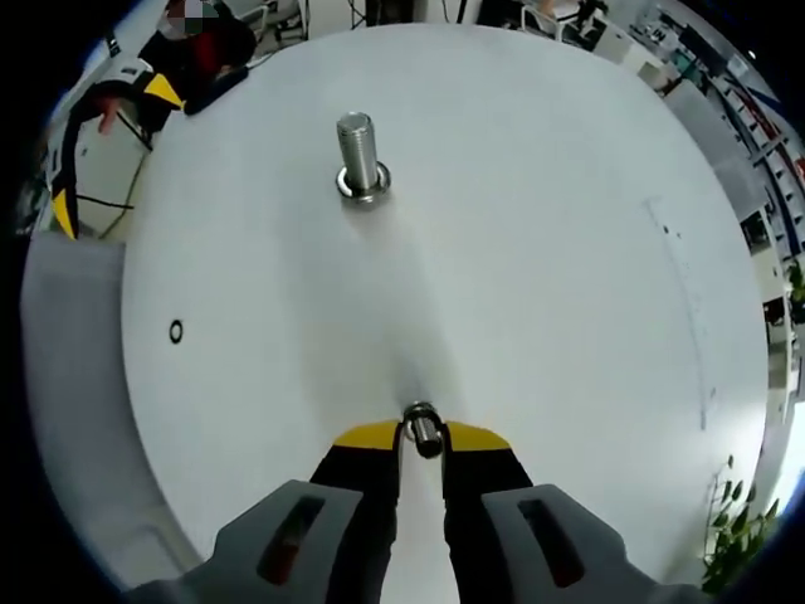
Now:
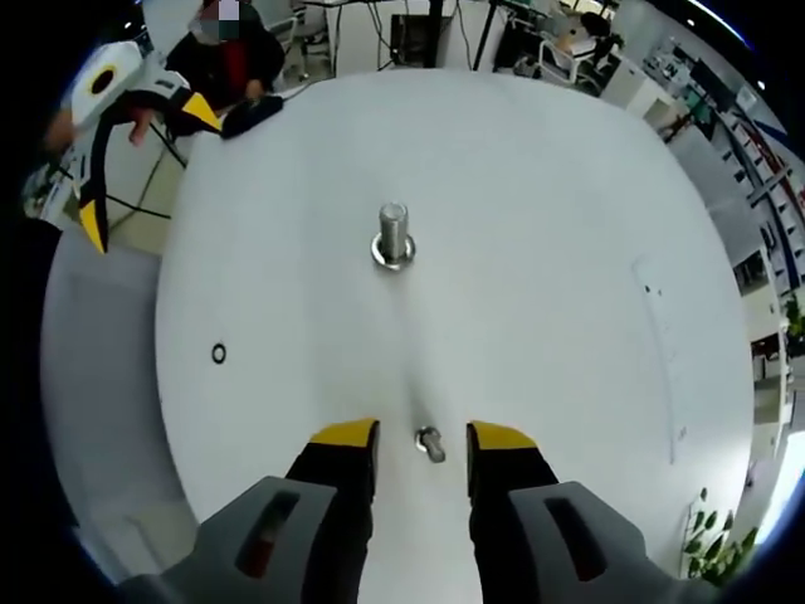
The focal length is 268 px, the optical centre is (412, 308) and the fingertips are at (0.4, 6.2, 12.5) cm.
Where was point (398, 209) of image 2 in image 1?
[358, 119]
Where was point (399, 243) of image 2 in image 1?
[367, 166]
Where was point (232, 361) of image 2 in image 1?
[192, 339]
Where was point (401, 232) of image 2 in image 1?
[366, 147]
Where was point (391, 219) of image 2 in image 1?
[351, 129]
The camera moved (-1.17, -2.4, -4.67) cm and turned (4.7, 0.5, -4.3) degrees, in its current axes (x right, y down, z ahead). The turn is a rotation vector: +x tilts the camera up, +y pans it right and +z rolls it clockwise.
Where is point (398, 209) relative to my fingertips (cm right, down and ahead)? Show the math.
Same point in image 1: (358, 119)
Lens distortion: too large to triangulate
Depth by eye ≈ 16.6 cm
Right of the camera ≈ -0.9 cm
Down from the camera ≈ -6.5 cm
From the fingertips = (right, down, depth) - fingertips = (-0.9, -6.5, 16.6) - (0.4, 6.2, 12.5) = (-1.3, -12.7, 4.1) cm
Between the fingers? no
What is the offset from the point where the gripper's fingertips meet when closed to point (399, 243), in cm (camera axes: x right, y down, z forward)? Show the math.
Same point in image 1: (367, 166)
Lens distortion: too large to triangulate
Depth by eye ≈ 19.0 cm
Right of the camera = (x - centre x) * depth / focal length = (399 - 412) * 19.0 / 268 = -0.9 cm
Down from the camera = (y - centre y) * depth / focal length = (243 - 308) * 19.0 / 268 = -4.6 cm
From the fingertips = (right, down, depth) - fingertips = (-0.9, -4.6, 19.0) - (0.4, 6.2, 12.5) = (-1.3, -10.8, 6.5) cm
Between the fingers? no
